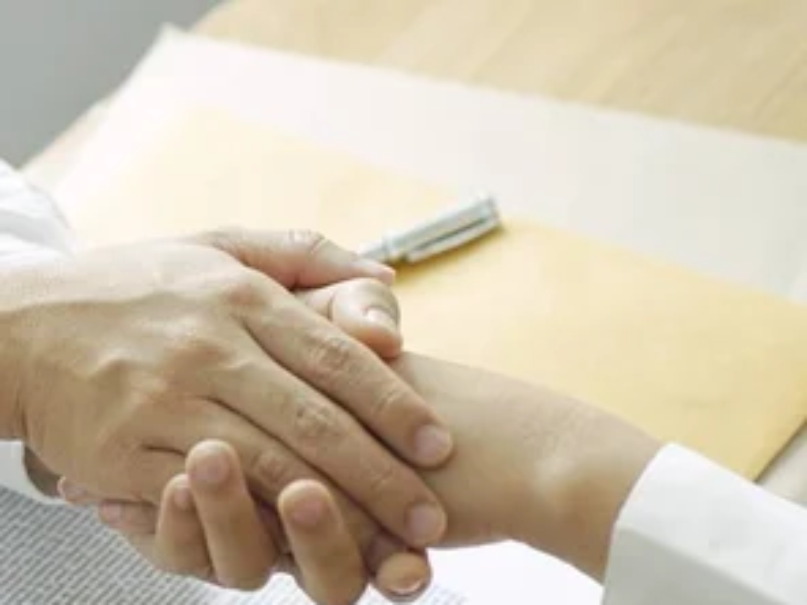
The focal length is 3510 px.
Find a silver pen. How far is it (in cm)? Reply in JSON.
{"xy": [437, 233], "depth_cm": 140.8}
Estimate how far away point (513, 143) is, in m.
1.48
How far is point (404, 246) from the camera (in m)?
1.40
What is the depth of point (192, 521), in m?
1.19
